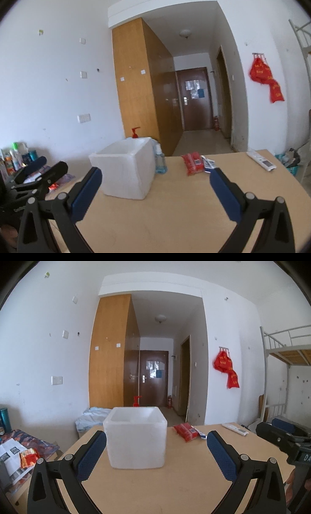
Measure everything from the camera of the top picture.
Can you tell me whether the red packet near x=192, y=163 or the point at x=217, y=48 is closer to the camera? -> The closer one is the red packet near x=192, y=163.
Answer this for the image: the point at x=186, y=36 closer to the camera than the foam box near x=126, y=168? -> no
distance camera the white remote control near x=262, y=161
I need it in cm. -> Its depth is about 37.9 cm.
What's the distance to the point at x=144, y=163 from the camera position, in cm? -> Around 39.2 cm.
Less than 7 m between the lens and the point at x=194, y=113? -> yes
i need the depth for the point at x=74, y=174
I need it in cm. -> About 108.3 cm.
